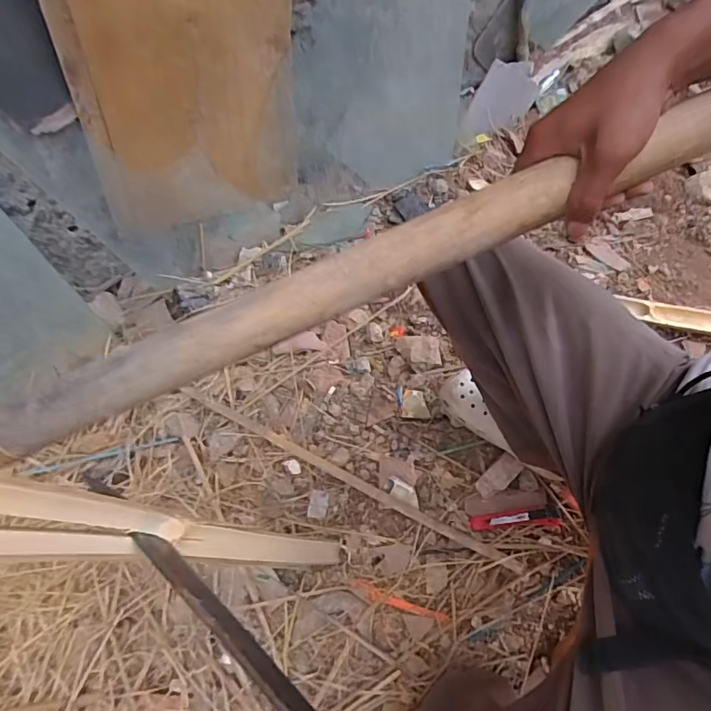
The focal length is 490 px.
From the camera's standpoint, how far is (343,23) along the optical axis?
1069 mm

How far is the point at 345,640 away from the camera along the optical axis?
2.410ft

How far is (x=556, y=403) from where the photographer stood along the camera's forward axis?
1.591 ft

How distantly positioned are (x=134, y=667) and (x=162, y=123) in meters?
0.92

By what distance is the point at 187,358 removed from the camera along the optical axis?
35.5 cm

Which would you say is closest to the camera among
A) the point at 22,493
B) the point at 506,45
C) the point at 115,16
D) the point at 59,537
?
the point at 22,493

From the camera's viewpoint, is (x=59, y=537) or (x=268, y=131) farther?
(x=268, y=131)

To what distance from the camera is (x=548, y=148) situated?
32.4 cm

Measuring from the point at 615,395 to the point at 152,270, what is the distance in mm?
966

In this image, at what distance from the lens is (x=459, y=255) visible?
0.34 meters

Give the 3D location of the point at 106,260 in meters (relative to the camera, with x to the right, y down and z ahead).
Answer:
(-0.518, -0.206, 1.155)

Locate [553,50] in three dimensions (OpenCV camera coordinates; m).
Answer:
(0.563, -0.856, 1.293)

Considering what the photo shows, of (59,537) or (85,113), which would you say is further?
(85,113)

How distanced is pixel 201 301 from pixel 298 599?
0.60 metres

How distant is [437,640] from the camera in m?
0.70

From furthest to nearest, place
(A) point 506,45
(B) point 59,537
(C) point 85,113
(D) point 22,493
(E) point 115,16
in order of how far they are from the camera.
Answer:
(A) point 506,45 → (C) point 85,113 → (E) point 115,16 → (B) point 59,537 → (D) point 22,493

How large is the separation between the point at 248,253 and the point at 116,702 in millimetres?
817

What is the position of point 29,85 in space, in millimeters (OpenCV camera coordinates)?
(-518, -443, 897)

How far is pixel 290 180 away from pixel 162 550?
955mm

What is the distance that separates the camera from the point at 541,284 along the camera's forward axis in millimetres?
483

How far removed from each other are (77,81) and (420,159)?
2.305 ft

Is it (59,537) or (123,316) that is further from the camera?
(123,316)

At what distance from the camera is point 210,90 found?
98.5 cm
